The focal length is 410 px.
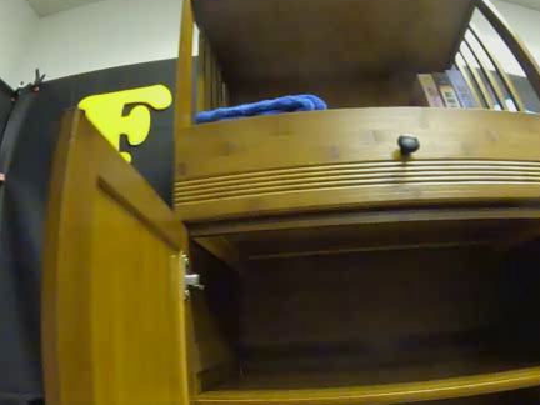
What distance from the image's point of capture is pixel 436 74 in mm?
772

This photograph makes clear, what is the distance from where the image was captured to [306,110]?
0.551 m

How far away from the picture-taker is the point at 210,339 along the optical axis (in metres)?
0.530

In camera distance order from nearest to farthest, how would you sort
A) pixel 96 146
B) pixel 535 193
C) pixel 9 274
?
pixel 96 146 < pixel 535 193 < pixel 9 274

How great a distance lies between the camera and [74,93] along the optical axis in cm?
114.7

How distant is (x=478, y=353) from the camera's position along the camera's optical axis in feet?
2.235

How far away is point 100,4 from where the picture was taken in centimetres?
178.5

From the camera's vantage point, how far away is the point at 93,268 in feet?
0.666

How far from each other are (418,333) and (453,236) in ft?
0.908

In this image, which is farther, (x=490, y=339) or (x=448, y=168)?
(x=490, y=339)

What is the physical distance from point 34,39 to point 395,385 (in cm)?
215.0

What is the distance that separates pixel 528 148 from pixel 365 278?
1.508ft

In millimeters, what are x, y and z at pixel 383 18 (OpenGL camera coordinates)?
(246, 471, -768)

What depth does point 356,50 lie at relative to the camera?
869 mm

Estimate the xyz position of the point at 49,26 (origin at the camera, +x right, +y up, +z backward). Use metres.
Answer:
(-1.069, 1.123, -1.674)

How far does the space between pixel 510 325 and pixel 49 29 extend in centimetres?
227.7

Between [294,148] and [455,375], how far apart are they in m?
0.395

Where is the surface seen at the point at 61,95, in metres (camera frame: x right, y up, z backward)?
(-0.649, 0.434, -1.144)

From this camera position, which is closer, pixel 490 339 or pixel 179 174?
pixel 179 174

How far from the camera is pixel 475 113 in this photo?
19.37 inches

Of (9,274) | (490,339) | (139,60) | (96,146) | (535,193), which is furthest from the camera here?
(139,60)

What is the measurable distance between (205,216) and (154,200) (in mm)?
124

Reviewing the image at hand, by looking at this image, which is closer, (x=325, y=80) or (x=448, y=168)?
(x=448, y=168)
